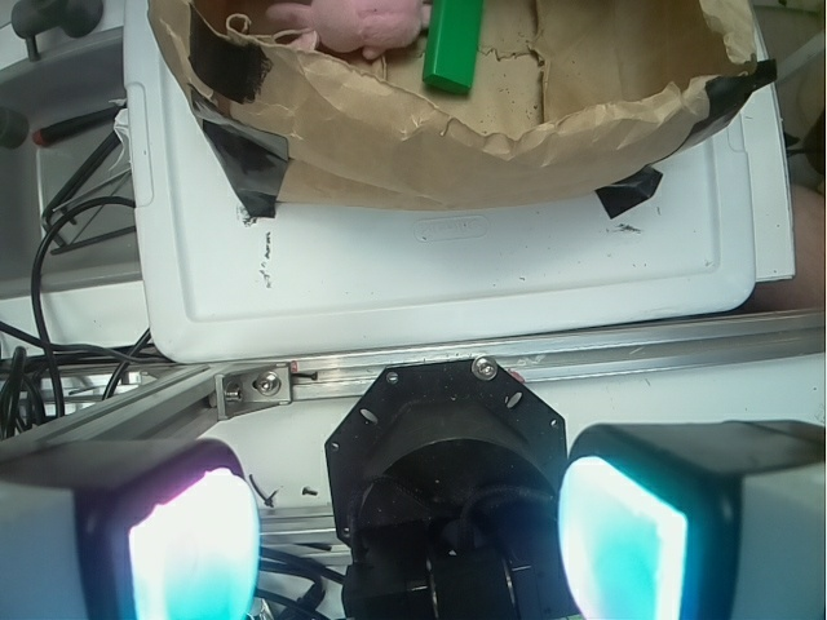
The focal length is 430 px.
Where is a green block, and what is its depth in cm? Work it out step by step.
Position in the image: (455, 44)
Edges: (427, 42), (479, 48)
Size in pixels = sqrt((479 - 427)**2 + (48 - 42)**2) = 52 px
Physical size ~ 3.1 cm
Distance = focal length * physical size / size in pixels = 430 * 3.1 / 52 = 25.6 cm
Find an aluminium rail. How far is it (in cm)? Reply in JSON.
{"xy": [646, 346], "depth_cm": 26.1}
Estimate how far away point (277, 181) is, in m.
0.219
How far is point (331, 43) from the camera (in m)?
0.253
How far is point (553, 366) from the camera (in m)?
0.267
